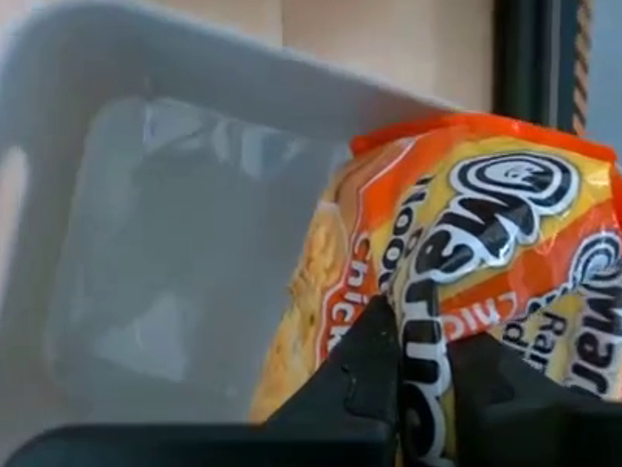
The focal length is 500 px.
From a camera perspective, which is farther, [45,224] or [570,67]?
[570,67]

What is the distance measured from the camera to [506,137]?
4.48 inches

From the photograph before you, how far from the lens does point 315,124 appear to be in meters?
0.218

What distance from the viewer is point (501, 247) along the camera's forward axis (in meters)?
0.088

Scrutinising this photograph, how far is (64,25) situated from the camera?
0.631ft

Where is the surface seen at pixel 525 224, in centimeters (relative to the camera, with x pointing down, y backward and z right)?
(-0.2, -9.2, 4.0)

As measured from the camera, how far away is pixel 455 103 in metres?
0.234

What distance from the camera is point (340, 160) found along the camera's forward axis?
22.2cm

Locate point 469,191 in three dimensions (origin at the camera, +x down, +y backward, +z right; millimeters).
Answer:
(-8, -99, 32)

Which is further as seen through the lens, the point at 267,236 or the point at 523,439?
the point at 267,236

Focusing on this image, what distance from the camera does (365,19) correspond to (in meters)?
0.221

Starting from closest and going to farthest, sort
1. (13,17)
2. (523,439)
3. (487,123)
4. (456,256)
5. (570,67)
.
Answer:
1. (523,439)
2. (456,256)
3. (487,123)
4. (13,17)
5. (570,67)

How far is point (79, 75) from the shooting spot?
0.195 m

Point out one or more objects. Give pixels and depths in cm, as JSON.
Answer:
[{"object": "orange packet", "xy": [498, 256], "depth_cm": 8.7}]

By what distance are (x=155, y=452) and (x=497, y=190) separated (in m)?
0.082

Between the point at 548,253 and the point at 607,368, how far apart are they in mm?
52

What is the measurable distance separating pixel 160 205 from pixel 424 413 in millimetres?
157
